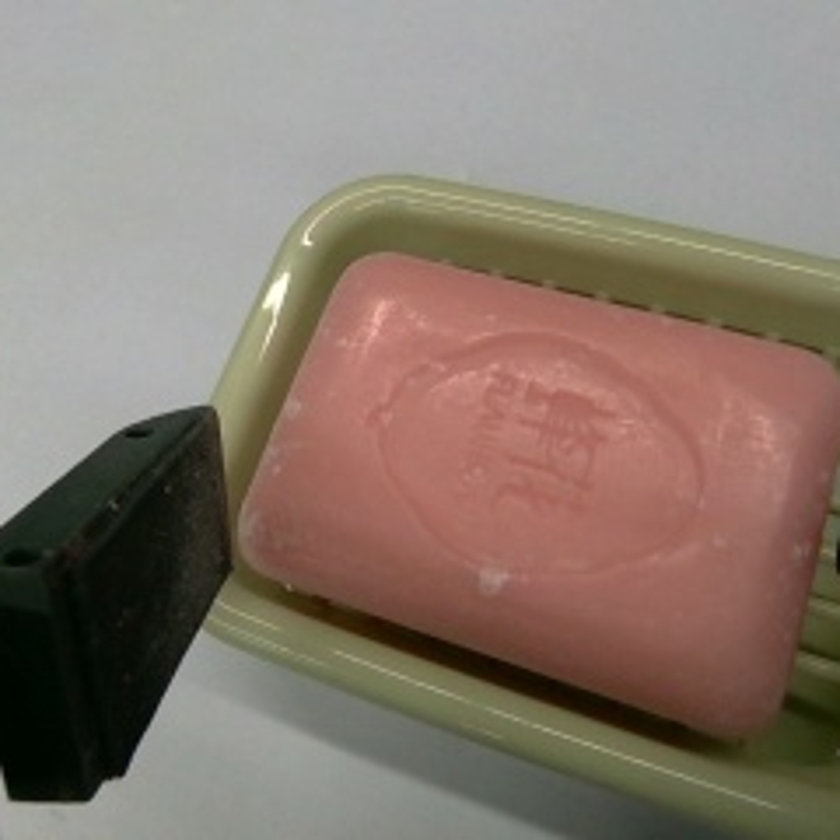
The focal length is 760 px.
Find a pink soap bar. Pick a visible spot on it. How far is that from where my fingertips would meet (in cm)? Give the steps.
Where the fingertips would meet: at (531, 464), depth ≈ 11.2 cm
Pink soap bar: at (540, 484), depth ≈ 10.1 cm
Ahead = object depth − fingertip depth = 10.1 − 11.2 = -1.1 cm
Right of the fingertips ≈ 0.0 cm
Down from the fingertips ≈ 0.2 cm
Total distance = √(ahead² + right² + down²) = √((-1.1)² + 0.0² + 0.2²) = 1.1 cm
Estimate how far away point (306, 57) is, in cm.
19.1
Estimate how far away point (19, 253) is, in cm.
18.3
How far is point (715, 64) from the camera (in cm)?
17.4
